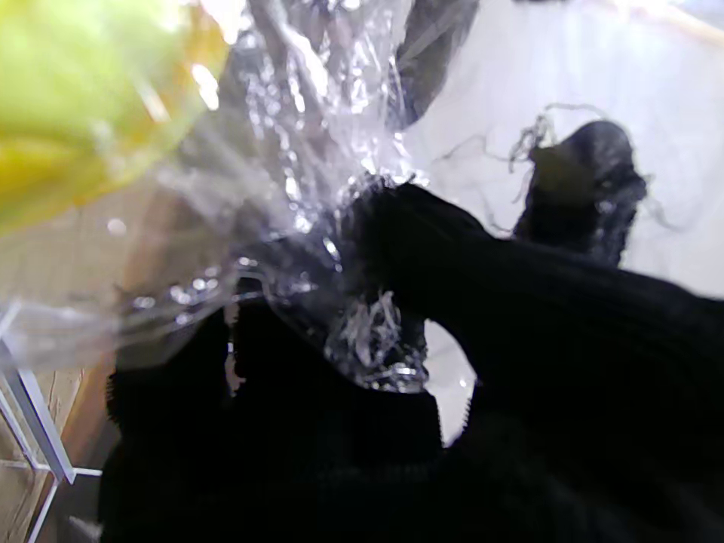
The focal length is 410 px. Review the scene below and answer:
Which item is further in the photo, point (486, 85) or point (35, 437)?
point (486, 85)

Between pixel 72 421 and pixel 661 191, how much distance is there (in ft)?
3.140

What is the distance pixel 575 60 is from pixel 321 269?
0.923m

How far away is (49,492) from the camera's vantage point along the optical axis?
364 mm

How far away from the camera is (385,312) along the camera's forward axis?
0.099 metres

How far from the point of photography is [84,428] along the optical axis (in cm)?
39.2

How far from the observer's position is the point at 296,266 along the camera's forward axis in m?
0.095

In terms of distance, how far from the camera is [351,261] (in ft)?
0.317

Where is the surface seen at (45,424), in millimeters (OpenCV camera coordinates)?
(-251, 122, 325)

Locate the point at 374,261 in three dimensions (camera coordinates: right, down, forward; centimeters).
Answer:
(0.3, -0.2, 9.8)

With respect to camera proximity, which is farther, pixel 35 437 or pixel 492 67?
pixel 492 67

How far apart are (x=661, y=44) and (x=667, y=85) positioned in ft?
0.388

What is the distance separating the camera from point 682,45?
92.4cm

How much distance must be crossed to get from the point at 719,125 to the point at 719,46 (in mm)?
265

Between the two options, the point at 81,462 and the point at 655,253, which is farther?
the point at 655,253

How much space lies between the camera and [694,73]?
2.968 ft

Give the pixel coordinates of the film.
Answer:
(372, 339)

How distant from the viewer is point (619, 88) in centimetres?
81.4
